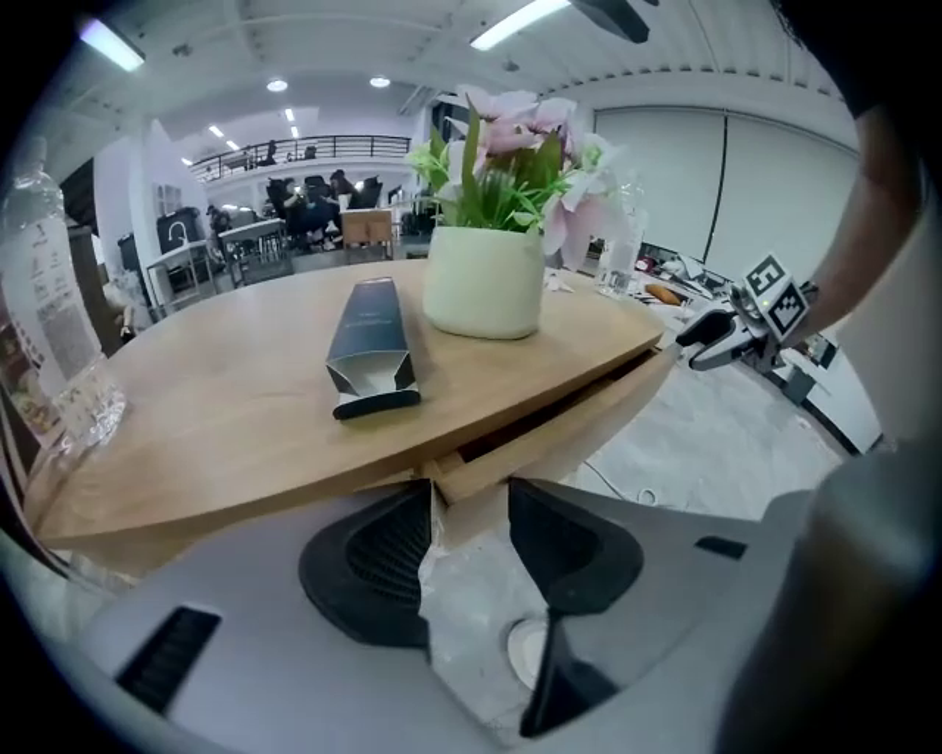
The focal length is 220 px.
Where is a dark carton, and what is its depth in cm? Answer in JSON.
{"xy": [370, 346], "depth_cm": 11.3}
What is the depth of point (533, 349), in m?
0.168
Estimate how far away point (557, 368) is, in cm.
14.9
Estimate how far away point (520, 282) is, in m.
0.150
